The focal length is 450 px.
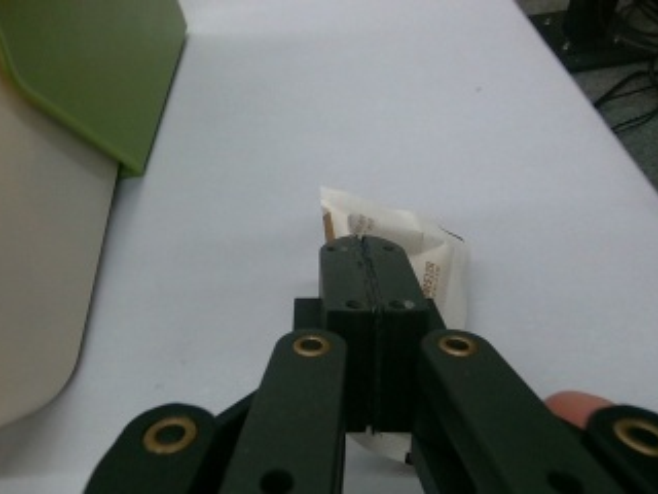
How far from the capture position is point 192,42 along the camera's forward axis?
0.256m

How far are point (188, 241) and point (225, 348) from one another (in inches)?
1.92

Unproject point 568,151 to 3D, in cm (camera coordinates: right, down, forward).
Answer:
(9.1, -3.6, 17.0)

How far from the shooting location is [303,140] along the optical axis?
0.633ft

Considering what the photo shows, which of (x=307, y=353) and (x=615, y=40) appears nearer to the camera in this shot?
(x=307, y=353)

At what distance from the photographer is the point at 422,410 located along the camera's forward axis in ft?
0.250

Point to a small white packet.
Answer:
(426,256)

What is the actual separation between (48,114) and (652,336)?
0.191 metres

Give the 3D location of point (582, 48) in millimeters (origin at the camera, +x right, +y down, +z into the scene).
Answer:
(720, -563, 1269)

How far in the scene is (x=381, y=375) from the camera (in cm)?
7.9

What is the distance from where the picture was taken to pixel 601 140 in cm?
17.1

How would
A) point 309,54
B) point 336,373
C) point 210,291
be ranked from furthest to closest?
point 309,54 → point 210,291 → point 336,373

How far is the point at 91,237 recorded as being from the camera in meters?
0.160

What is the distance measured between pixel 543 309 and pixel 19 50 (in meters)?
0.170

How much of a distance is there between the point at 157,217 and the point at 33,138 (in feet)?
0.175

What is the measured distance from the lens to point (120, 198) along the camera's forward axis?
0.187 m

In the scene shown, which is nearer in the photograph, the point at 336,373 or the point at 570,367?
the point at 336,373

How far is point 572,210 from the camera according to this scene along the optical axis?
0.505ft

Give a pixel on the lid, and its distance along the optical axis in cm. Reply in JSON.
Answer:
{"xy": [95, 62], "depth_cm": 16.2}
